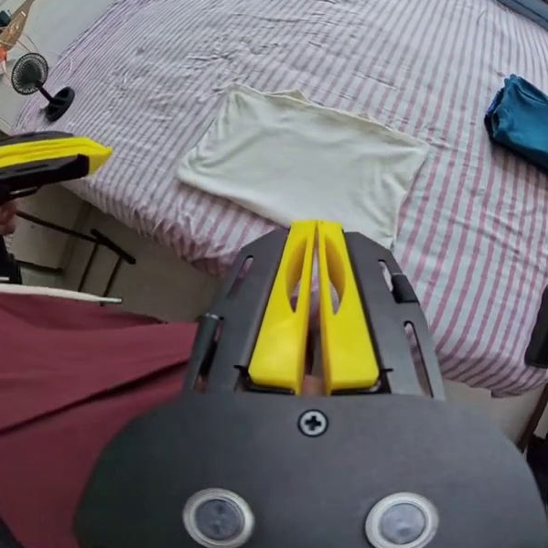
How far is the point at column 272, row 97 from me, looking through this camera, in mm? 513 mm.
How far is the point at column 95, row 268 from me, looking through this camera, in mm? 1225 mm.
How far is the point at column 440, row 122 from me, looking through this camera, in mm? 438 mm.
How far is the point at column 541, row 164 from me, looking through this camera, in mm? 336 mm.
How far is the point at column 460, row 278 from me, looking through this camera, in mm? 405 mm.
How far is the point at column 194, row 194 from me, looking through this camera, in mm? 537 mm.
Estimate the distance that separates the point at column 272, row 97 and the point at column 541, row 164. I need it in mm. 677 mm.
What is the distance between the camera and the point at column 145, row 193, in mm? 570 mm.
